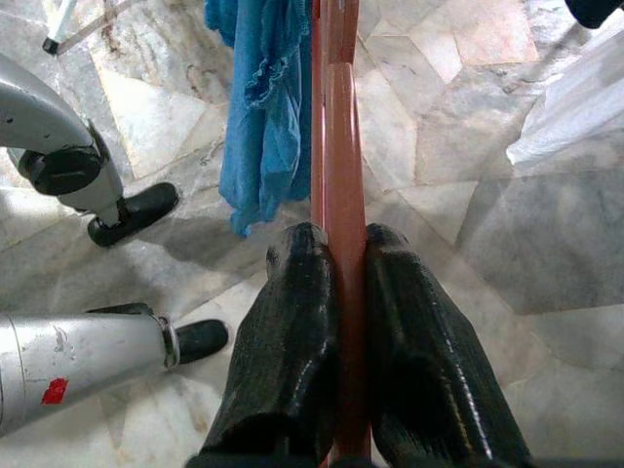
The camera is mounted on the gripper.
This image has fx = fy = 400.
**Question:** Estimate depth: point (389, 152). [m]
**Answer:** 0.839 meters

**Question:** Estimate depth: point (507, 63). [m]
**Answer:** 0.916 meters

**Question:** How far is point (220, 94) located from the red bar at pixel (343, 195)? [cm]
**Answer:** 83.7 centimeters

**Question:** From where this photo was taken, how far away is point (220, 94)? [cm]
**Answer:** 84.9 centimeters

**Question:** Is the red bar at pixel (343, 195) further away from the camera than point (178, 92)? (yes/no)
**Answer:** no

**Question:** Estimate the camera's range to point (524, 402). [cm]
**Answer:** 72.9 centimeters

